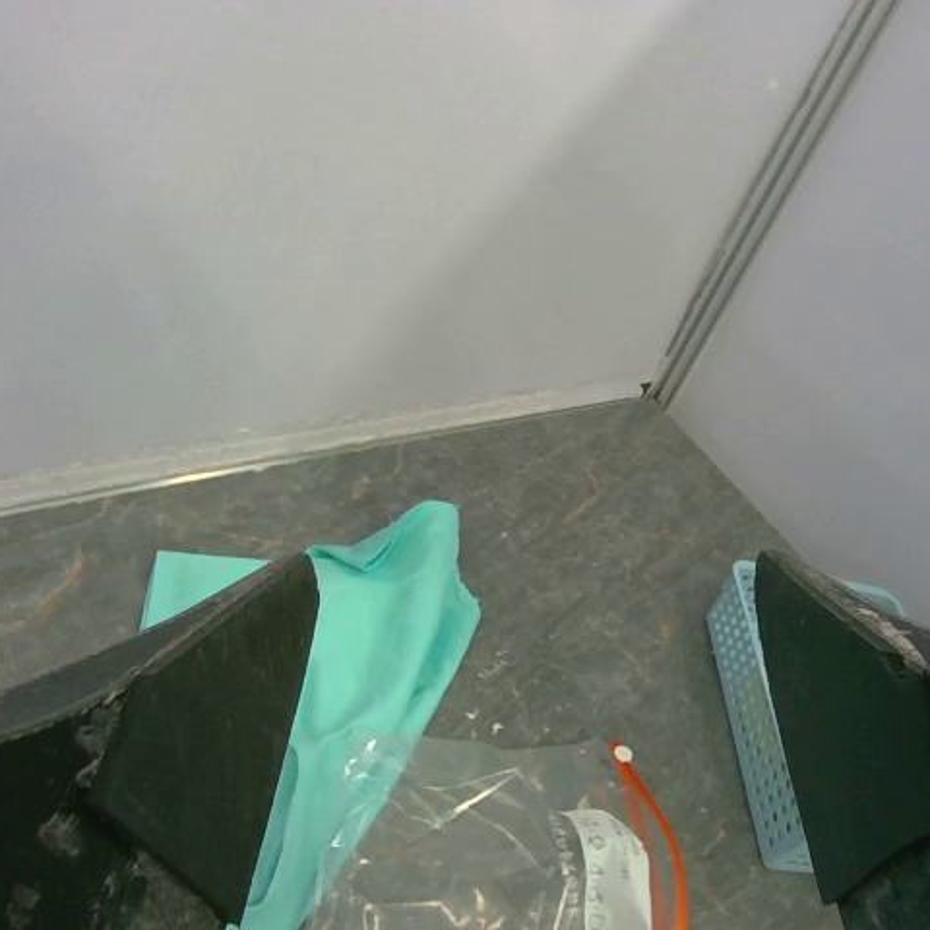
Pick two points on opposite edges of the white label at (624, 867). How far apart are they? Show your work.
Physical span ≈ 4.3 cm
Edge pixels: (586, 874), (647, 863)
Span in the image = √((647 - 586)² + (874 - 863)²) = 62 px
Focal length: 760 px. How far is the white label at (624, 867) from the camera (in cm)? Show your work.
Depth = focal length × physical span / span in the image = 760 × 4.3 / 62 = 52.7 cm
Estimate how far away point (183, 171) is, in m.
0.560
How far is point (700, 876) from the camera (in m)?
0.624
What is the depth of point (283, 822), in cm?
53.0
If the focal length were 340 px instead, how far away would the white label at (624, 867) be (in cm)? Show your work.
Depth = focal length × physical span / span in the image = 340 × 4.3 / 62 = 23.6 cm
